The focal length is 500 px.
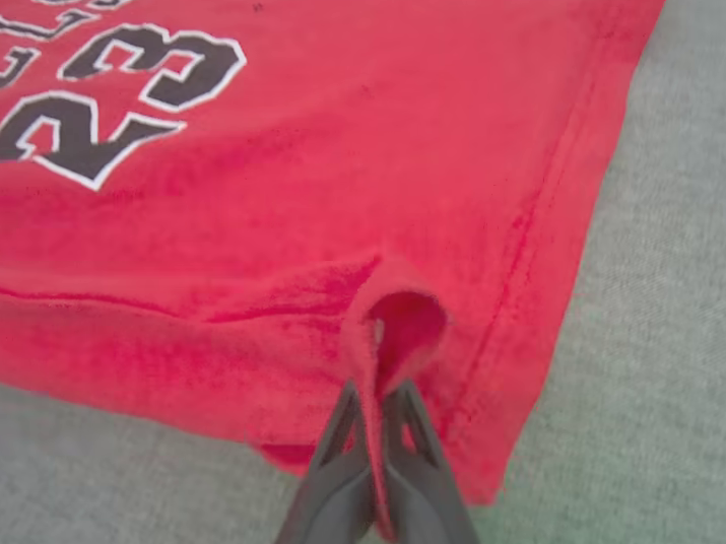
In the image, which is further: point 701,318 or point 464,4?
point 464,4

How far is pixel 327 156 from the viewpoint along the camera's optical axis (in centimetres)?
16.4

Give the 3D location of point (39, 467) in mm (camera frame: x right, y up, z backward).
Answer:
(-87, -52, -131)

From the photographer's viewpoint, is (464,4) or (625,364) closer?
(625,364)

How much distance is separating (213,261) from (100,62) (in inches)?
4.56

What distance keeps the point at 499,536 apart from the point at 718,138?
138 mm

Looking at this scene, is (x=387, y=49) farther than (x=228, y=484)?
Yes

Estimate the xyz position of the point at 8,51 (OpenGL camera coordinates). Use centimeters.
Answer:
(-15.7, 9.8, -22.5)

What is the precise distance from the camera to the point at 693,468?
10.8cm

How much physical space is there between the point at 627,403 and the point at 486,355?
0.115 feet

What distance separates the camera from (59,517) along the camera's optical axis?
12.4 centimetres

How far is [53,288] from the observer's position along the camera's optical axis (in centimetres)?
14.8

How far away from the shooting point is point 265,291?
136 mm

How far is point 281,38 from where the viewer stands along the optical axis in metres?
0.203

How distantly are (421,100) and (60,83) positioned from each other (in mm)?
144

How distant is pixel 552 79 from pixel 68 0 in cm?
22.7

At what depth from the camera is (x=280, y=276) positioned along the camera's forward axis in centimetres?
14.0

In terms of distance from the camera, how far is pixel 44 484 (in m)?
0.129

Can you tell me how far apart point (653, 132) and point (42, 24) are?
26.1 cm

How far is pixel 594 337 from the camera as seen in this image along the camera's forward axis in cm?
12.7

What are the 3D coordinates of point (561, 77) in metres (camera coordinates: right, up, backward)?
(0.066, 0.064, -0.168)
